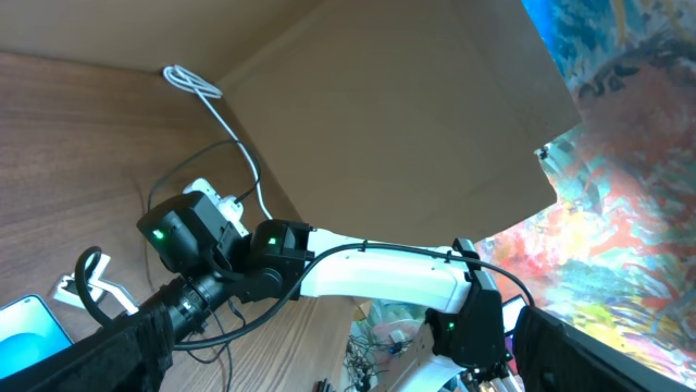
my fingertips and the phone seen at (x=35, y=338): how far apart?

0.406 m

